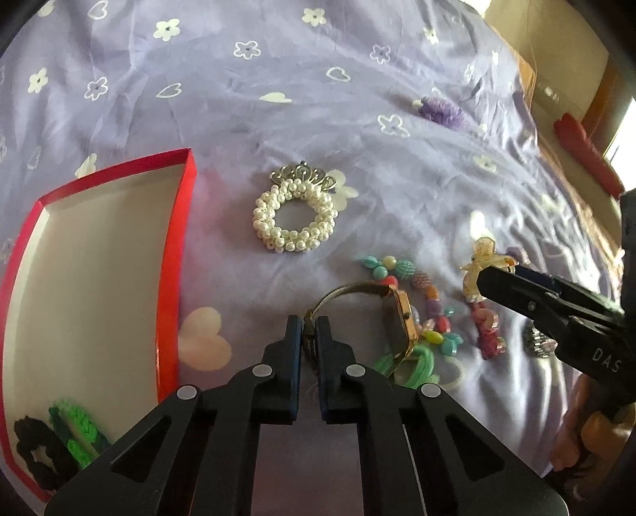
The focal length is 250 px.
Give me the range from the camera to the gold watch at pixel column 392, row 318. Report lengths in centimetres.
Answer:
12.5cm.
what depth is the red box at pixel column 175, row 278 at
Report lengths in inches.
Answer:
5.1in.
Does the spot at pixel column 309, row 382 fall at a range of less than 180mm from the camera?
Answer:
Yes.
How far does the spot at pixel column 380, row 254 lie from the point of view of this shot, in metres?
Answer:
0.162m.
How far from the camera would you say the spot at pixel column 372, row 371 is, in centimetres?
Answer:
7.7cm.
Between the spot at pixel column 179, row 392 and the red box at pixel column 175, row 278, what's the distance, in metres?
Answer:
0.081m.
